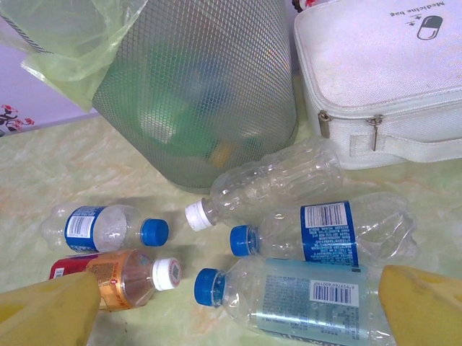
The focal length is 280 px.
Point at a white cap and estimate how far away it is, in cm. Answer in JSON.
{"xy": [166, 268], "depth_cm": 26.6}
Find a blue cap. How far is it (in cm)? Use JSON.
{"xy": [154, 230], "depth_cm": 30.2}
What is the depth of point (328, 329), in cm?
18.8
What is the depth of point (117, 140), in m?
0.493
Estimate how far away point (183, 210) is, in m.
0.355
